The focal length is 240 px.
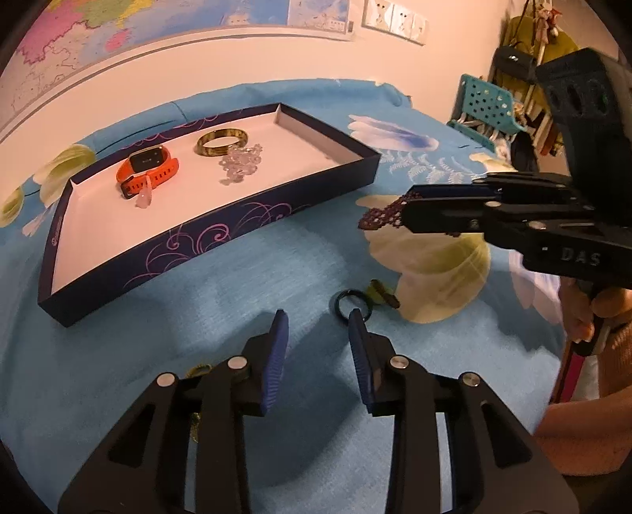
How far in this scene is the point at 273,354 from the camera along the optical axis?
87 mm

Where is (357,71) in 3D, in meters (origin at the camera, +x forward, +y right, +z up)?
(0.422, 0.088, 0.408)

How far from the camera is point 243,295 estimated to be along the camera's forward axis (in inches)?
5.34

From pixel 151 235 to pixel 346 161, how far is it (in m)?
0.194

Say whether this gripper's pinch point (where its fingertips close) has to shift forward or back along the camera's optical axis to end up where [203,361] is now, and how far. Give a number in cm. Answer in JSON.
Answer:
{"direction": "back", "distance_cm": 2.3}

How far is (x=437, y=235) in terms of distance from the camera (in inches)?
7.37

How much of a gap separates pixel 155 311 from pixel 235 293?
2.08 inches

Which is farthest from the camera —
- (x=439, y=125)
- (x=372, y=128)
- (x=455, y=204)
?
(x=439, y=125)

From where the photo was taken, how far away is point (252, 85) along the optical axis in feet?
1.057

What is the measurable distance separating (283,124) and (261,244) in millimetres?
218

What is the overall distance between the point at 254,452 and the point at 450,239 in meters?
0.206

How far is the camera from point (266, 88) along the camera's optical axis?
33.4 cm

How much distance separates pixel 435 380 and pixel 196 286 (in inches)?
5.32

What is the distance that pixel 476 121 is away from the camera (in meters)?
0.703

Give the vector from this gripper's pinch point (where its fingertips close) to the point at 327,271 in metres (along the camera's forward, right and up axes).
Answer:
(0.023, 0.006, 0.025)

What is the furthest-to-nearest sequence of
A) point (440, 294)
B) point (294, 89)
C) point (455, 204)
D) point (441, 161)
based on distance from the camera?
point (294, 89)
point (441, 161)
point (440, 294)
point (455, 204)

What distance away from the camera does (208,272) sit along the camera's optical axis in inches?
5.61

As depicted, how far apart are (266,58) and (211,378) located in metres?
0.446

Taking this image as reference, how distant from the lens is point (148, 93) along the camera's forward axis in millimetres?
231

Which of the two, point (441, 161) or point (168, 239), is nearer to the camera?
point (168, 239)

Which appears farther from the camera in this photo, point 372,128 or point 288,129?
point 372,128

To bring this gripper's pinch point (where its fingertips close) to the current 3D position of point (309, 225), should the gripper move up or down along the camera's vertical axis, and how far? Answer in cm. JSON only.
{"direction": "up", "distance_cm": 5.7}

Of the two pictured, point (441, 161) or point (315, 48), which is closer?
point (441, 161)

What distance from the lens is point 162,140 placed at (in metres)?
0.220

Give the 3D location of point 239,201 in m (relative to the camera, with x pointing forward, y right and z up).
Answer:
(0.141, -0.048, 0.033)

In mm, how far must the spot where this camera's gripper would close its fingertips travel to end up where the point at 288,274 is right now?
34

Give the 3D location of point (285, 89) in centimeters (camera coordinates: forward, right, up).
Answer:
(35.3, -5.6, 29.0)
